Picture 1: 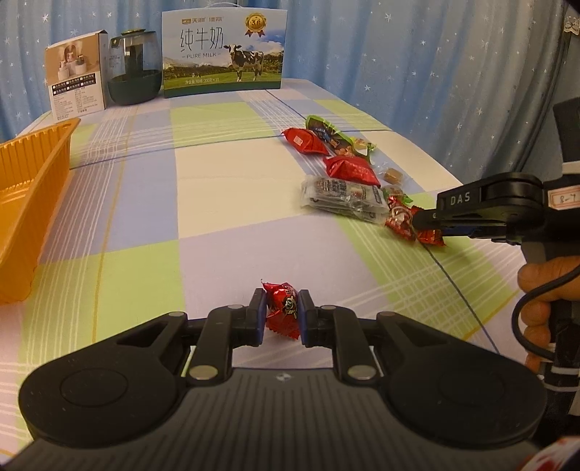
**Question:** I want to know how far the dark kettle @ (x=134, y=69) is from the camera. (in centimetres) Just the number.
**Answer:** 44

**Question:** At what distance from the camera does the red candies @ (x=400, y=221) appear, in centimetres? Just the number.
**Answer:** 24

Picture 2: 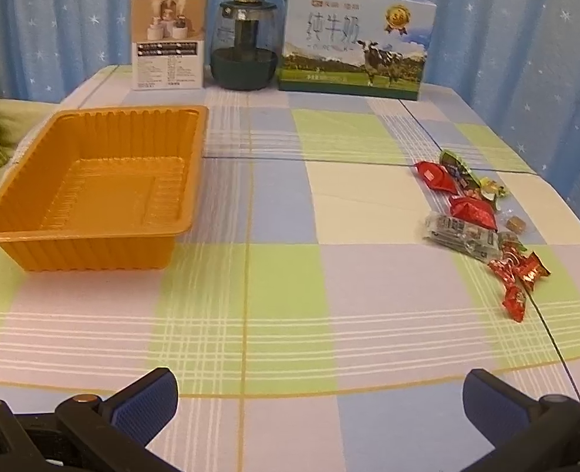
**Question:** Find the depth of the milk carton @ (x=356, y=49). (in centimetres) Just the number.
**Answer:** 74

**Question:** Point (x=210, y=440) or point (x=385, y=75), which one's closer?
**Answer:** point (x=210, y=440)

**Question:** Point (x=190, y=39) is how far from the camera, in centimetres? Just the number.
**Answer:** 71

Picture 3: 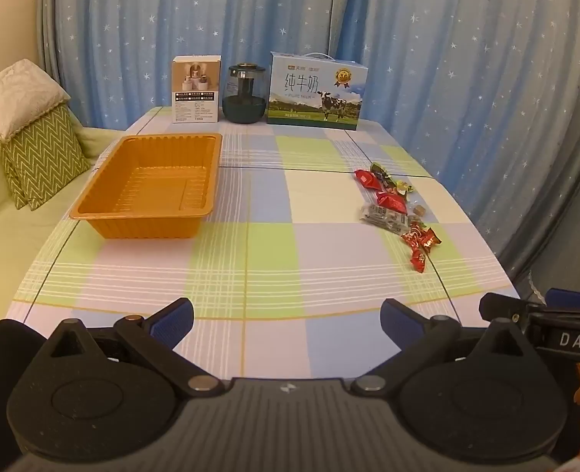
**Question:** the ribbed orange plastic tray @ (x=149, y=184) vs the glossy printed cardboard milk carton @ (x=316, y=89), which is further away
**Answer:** glossy printed cardboard milk carton

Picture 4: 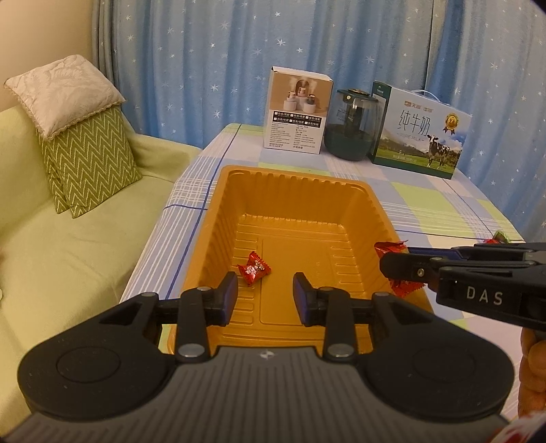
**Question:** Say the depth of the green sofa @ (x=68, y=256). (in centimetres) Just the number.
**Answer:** 63

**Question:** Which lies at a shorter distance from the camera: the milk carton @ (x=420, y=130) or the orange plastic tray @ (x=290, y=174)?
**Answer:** orange plastic tray

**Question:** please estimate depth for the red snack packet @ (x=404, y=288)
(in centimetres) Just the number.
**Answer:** 16

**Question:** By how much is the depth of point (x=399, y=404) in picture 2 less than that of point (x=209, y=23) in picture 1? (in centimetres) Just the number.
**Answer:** 12

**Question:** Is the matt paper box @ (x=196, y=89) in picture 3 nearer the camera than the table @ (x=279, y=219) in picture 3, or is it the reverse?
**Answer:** table

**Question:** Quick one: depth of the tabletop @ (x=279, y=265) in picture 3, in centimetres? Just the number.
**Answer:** 39

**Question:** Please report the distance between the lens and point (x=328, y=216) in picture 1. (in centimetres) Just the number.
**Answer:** 26

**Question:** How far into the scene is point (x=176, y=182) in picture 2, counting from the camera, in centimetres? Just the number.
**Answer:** 51

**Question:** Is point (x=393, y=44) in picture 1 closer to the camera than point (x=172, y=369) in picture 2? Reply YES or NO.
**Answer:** NO

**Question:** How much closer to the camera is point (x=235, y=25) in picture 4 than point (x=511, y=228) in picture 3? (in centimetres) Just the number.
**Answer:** 27

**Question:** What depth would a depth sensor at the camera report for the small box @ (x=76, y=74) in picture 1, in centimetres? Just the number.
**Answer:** 37

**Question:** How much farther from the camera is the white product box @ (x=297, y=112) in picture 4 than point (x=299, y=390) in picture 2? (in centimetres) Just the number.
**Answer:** 22

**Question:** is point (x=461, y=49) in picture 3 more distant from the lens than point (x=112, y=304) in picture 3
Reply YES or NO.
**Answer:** YES

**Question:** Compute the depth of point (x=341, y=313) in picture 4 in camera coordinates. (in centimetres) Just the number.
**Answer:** 8

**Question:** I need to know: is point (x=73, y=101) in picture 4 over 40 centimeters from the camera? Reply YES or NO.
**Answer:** YES

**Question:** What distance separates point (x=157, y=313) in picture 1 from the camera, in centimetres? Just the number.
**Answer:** 16

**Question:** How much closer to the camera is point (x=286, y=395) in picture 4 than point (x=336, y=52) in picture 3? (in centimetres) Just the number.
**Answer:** 80

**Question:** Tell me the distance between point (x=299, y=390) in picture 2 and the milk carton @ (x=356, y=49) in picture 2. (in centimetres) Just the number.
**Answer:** 64

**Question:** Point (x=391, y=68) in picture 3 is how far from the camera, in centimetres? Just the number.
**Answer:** 84

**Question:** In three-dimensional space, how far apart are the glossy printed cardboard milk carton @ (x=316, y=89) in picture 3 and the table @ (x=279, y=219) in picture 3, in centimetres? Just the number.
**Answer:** 47

